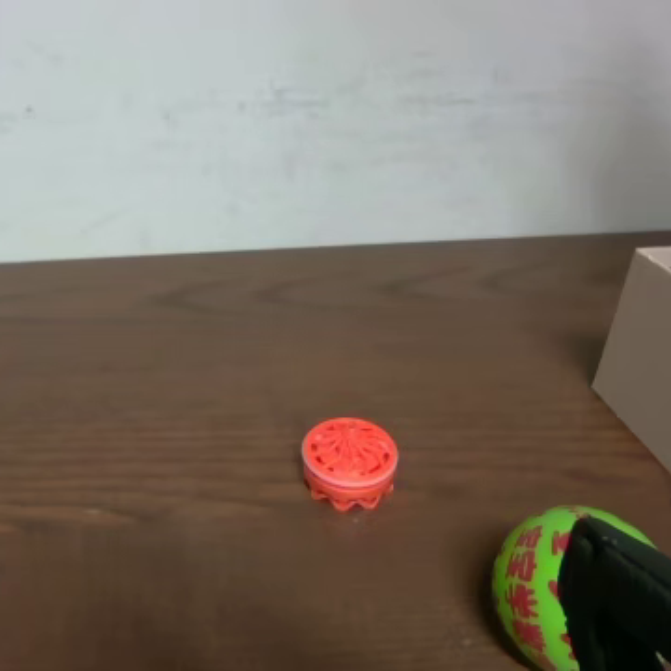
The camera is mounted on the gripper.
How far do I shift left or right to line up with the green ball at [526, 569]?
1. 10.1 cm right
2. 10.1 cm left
1. 10.1 cm right

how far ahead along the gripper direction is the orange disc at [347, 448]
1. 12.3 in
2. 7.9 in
2. 7.9 in

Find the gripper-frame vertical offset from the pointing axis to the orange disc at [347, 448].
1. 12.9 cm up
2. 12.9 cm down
2. 12.9 cm down

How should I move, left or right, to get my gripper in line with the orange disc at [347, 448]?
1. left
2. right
2. right

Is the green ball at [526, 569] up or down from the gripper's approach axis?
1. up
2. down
2. down

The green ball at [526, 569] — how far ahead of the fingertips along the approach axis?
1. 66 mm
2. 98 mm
2. 98 mm

